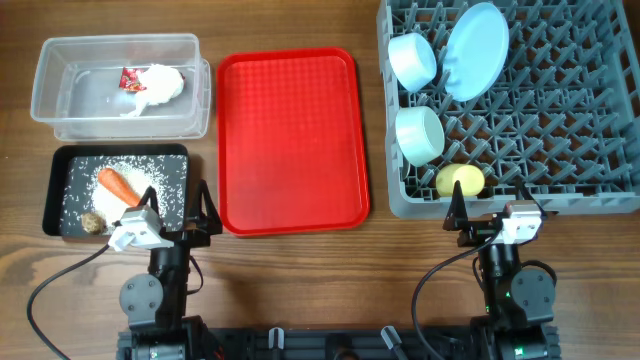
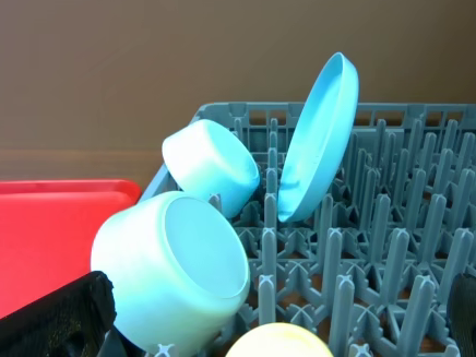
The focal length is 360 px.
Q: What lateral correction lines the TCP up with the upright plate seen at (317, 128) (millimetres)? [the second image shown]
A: right: 43 millimetres
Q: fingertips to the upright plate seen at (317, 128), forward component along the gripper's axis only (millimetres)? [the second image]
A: 341 millimetres
